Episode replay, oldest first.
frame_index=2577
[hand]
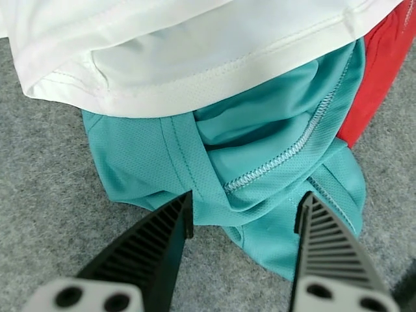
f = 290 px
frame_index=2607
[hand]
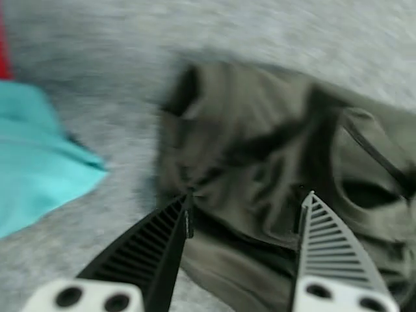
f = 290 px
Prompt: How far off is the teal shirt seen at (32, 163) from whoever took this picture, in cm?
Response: Around 15.6cm.

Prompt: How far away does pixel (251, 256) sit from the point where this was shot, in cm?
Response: Around 17.2cm.

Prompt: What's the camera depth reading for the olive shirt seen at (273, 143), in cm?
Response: Around 17.3cm.

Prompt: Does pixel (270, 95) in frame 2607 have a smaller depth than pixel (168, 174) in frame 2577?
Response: Nope.

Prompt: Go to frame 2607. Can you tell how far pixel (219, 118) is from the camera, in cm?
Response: Around 17.5cm.

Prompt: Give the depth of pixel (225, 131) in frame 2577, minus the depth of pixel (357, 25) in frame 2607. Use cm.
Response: -3.0cm.

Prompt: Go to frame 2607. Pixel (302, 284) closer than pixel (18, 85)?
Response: Yep.

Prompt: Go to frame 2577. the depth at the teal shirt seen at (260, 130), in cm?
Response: Around 15.5cm.

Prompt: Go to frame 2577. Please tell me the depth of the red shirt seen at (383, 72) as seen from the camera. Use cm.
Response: Around 19.2cm.

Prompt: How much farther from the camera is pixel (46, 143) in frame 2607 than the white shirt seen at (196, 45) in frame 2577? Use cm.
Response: 2.1cm.

